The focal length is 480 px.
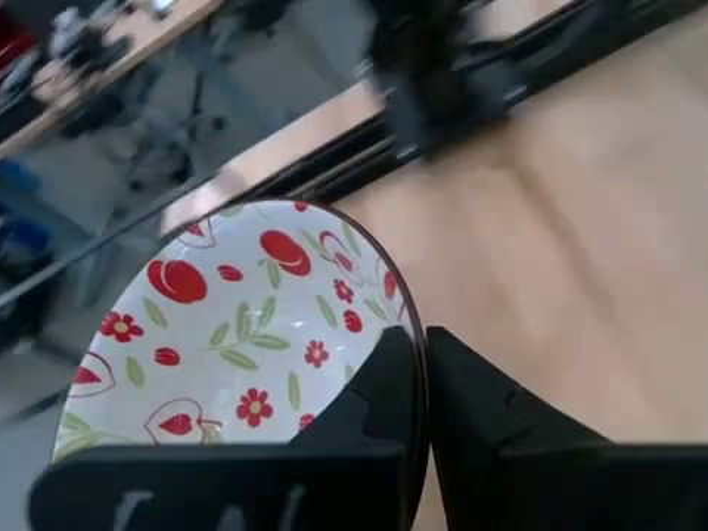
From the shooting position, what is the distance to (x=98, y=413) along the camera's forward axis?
0.144 m

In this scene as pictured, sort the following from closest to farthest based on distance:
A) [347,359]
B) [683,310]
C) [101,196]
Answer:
[347,359] < [683,310] < [101,196]

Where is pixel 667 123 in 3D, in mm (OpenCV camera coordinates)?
(233, -106, 342)

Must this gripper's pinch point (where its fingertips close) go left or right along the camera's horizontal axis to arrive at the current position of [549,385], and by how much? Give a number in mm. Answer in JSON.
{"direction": "right", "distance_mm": 106}

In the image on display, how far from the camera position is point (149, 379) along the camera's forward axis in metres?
0.153

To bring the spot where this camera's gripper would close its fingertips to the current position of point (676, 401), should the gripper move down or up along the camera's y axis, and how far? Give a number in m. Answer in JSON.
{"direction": "down", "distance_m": 0.054}

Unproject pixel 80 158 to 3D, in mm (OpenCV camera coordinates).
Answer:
(-1595, -624, 2856)

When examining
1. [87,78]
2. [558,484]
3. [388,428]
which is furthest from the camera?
[87,78]

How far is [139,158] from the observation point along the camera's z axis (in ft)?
8.679

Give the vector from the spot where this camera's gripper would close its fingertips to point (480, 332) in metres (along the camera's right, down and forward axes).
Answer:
(0.074, 0.027, 0.223)

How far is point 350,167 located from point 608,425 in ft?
1.082

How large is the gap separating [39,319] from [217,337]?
2958mm

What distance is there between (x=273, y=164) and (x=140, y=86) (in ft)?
6.944

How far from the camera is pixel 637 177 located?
13.03 inches

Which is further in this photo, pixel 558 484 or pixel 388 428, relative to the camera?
pixel 388 428

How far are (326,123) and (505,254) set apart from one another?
0.286 m

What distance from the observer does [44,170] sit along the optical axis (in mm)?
2990

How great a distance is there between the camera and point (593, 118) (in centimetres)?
37.9

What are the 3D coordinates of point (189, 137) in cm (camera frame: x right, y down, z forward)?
(-87.8, -68.3, 260.3)

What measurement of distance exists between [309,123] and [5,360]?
2784 mm

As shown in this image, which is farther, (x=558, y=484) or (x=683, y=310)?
(x=683, y=310)

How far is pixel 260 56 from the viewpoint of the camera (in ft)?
8.874

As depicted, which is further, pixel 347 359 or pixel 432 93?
pixel 432 93

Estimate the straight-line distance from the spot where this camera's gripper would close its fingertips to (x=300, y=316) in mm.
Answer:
55

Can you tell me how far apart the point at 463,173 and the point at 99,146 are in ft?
9.245

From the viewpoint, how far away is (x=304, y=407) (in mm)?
149

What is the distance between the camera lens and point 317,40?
8.310 ft
